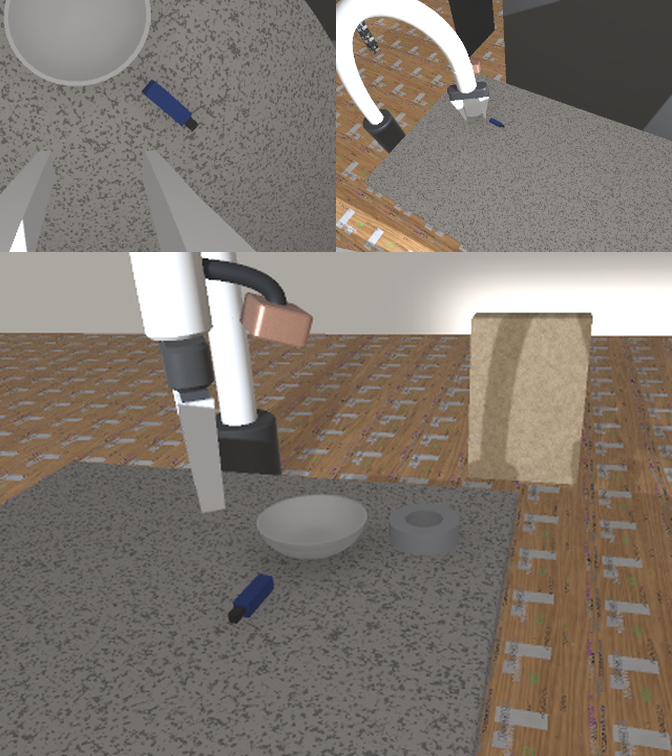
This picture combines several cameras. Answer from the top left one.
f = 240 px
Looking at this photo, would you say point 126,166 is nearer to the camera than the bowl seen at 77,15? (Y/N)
N
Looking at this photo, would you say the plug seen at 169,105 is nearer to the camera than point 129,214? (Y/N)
Y
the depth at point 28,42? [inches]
around 5.4 in
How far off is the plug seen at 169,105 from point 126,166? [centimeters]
around 6.5 cm
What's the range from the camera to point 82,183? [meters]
around 0.198 m
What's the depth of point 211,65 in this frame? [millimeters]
around 198 mm
